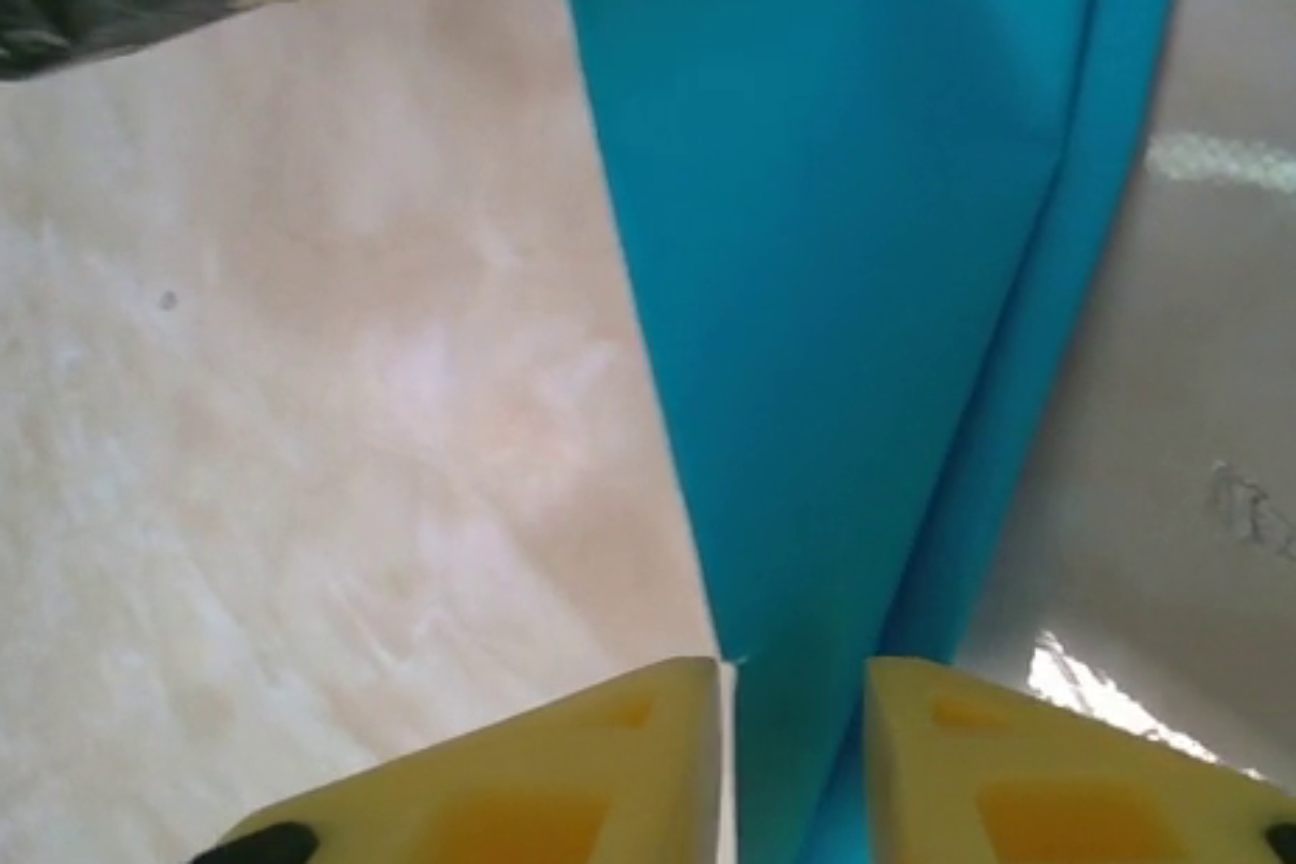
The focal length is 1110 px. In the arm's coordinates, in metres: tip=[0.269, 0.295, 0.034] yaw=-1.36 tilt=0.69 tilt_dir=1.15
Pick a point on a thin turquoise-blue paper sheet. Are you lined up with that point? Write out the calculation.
Thin turquoise-blue paper sheet: pixel (873, 21)
Spot straight below the gripper: (849, 673)
Error right in the picture ≈ 0.000 m
Error up in the picture ≈ 0.059 m
Picture right, in the arm's axes = (cos(yaw), sin(yaw)) = (cos(-1.36), sin(-1.36)) = (0.209, -0.978)
Picture up, in the arm's axes = (-sin(yaw), cos(yaw)) = (0.978, 0.209)
Move = error right × picture right + error up × picture up = 0.000 × (0.209, -0.978) + 0.059 × (0.978, 0.209) = (0.058, 0.012) m
Target = tip + move = (0.269, 0.295) + (0.058, 0.012) = (0.327, 0.307) m
Length of the move = √(0.058² + 0.012²) = 0.059 m
Lined up (within 0.02 m)? 0.059 ≥ 0.02, so no
